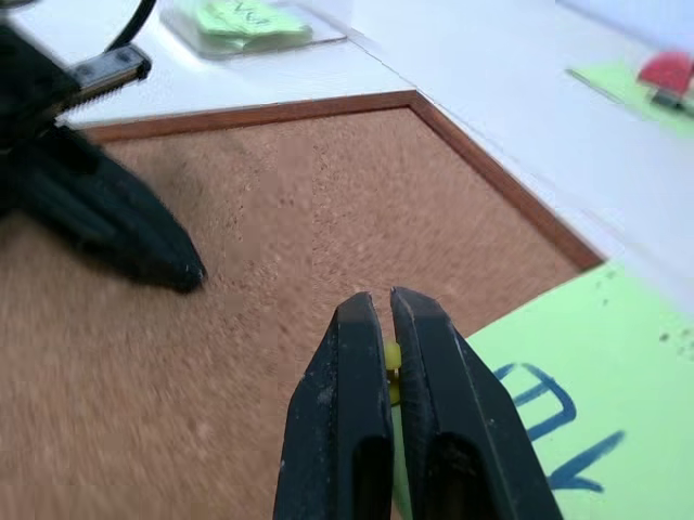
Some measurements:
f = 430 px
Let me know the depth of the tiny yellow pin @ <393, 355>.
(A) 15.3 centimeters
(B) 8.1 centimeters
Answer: B
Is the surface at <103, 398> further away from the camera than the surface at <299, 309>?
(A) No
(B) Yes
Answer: A
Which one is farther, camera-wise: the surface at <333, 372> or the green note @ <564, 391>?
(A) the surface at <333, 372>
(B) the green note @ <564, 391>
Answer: B
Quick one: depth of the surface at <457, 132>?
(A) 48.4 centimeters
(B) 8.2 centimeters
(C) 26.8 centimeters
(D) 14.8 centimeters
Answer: C
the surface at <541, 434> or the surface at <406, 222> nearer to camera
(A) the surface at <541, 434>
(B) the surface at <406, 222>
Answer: A
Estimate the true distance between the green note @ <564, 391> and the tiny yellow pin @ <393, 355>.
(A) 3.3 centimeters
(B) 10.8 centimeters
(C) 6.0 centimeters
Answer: B
